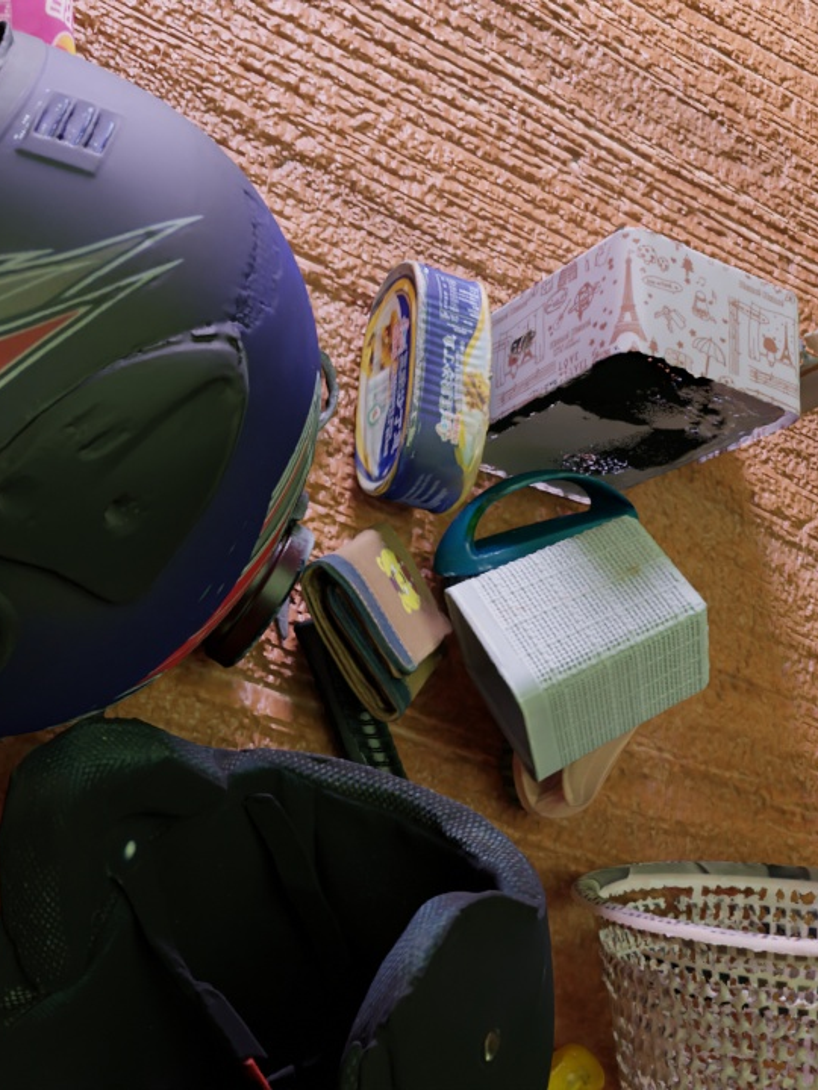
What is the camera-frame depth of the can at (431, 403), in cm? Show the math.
Opposite edges: (436, 268), (413, 507)
Real size parallel to the image plane ≈ 13.9 cm
Size in the image = √((436 - 413)² + (507 - 268)²) = 240 px
Focal length ≈ 1390 px
Distance = focal length · real size / size in the image = 1390 · 13.9 / 240 = 80.5 cm
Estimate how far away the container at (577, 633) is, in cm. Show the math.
Opposite edges: (480, 693), (684, 578)
Real size parallel to the image plane ≈ 12.6 cm
Size in the image = √((684 - 480)² + (693 - 578)²) = 234 px
Distance = focal length · real size / size in the image = 1390 · 12.6 / 234 = 74.8 cm
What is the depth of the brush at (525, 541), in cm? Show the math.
Opposite edges: (433, 572), (629, 500)
Real size parallel to the image plane ≈ 12.3 cm
Size in the image = √((629 - 433)² + (572 - 500)²) = 209 px
Distance = focal length · real size / size in the image = 1390 · 12.3 / 209 = 81.8 cm
